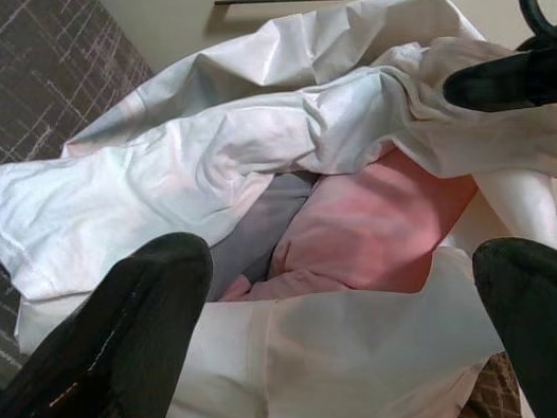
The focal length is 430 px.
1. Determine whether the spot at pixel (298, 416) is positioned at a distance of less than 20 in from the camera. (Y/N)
Y
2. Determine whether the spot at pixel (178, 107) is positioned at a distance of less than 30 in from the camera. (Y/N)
Y
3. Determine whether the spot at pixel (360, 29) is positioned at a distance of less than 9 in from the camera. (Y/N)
N
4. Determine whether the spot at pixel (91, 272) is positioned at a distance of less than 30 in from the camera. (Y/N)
Y
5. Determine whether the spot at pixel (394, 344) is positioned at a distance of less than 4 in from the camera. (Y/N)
N
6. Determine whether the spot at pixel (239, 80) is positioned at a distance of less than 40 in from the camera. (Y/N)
Y
